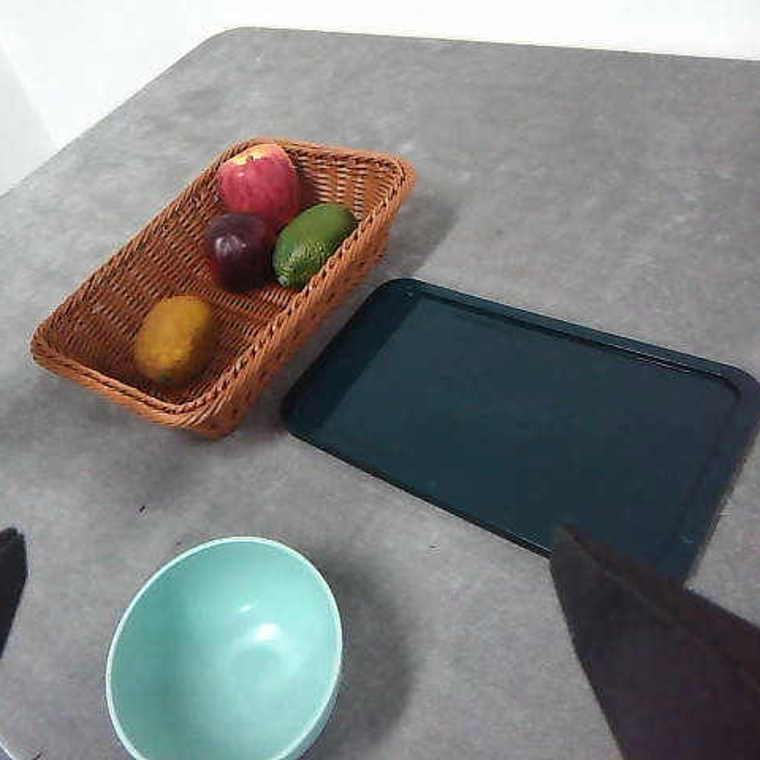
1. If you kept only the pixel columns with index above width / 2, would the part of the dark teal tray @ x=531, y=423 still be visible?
Yes
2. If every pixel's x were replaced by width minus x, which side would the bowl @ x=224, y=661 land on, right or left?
Right
